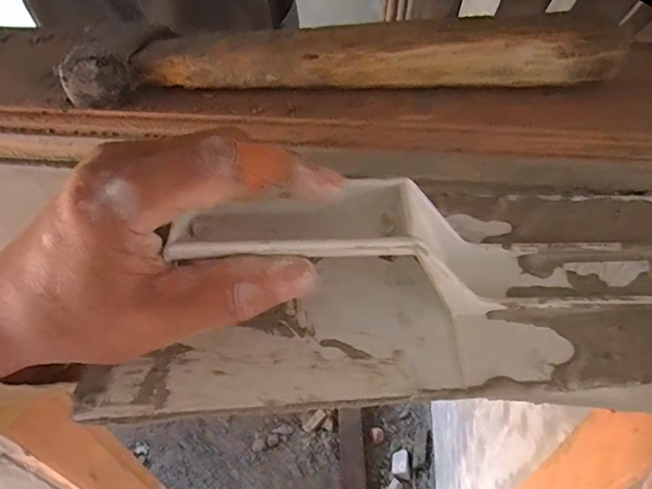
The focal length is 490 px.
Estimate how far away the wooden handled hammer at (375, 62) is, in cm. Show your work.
Opposite edges: (56, 73), (626, 47)
Physical span across the view ≈ 28.3 cm
Span in the image = √((626 − 56)² + (73 − 47)²) = 571 px
Depth = focal length × physical span ÷ span in the image = 490 × 28.3 ÷ 571 = 24.3 cm
